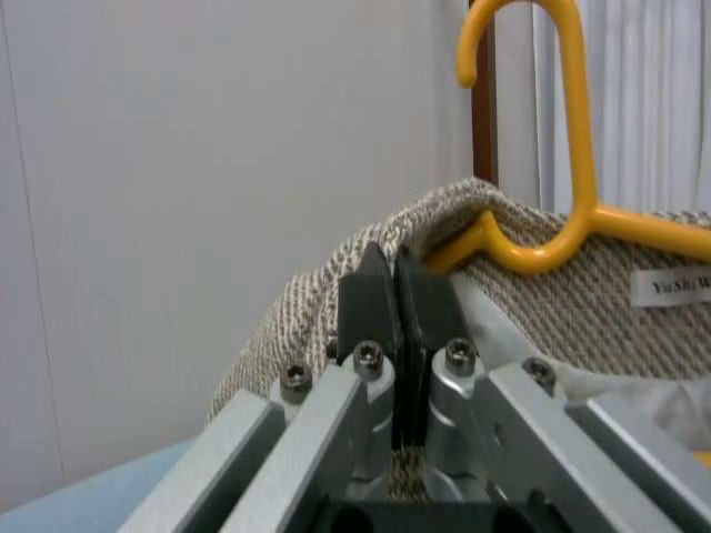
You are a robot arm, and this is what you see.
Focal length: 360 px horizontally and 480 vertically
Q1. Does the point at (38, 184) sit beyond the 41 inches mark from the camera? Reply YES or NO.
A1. NO

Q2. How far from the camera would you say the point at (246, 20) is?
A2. 0.580 metres

